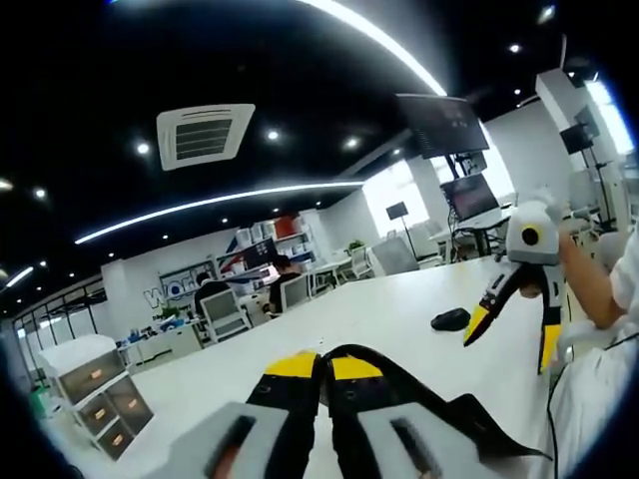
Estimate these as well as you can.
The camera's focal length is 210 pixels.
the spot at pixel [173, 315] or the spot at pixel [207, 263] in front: The spot at pixel [173, 315]
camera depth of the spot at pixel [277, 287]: 2.13 metres
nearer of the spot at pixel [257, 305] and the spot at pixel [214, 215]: The spot at pixel [257, 305]
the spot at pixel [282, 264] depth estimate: 2.29 metres
